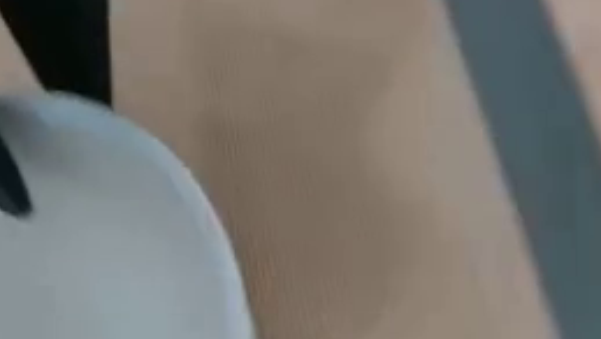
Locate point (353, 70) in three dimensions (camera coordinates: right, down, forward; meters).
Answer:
(0.014, -0.029, 0.240)

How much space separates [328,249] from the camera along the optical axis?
21.8cm

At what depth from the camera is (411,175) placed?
0.222 m

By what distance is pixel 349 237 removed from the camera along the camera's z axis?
0.218 m

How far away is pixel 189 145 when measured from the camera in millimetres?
243

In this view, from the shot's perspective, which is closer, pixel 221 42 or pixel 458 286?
pixel 458 286

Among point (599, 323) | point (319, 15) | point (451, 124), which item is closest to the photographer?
point (599, 323)

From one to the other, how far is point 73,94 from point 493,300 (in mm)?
121

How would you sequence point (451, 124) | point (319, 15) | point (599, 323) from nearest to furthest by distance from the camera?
point (599, 323) → point (451, 124) → point (319, 15)

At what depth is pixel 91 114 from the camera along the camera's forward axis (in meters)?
0.167

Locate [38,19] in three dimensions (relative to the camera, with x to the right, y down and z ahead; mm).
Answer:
(-67, -39, 190)

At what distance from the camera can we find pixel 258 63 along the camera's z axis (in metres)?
0.249

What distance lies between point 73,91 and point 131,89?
0.063 meters

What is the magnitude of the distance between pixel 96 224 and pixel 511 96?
119 mm

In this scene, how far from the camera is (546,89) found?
22.4 cm

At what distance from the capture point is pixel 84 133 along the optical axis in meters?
0.168

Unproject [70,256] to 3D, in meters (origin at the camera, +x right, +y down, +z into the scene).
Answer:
(-0.059, 0.022, 0.186)

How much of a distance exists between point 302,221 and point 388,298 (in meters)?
0.033

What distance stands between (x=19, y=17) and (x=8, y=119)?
33 millimetres

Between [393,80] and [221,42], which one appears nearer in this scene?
[393,80]

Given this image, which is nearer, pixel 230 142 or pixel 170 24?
pixel 230 142

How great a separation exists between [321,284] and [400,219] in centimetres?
2.8

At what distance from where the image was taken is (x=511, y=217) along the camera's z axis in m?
0.211
